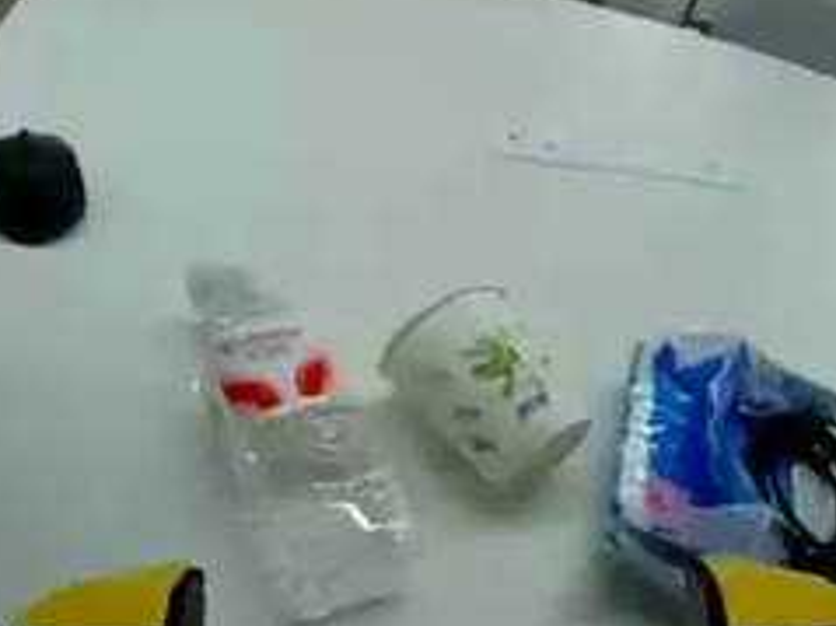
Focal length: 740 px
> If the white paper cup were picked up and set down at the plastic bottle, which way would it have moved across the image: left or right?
Left.
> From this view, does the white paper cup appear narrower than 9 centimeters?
Yes.
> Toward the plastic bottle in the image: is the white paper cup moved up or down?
Down.
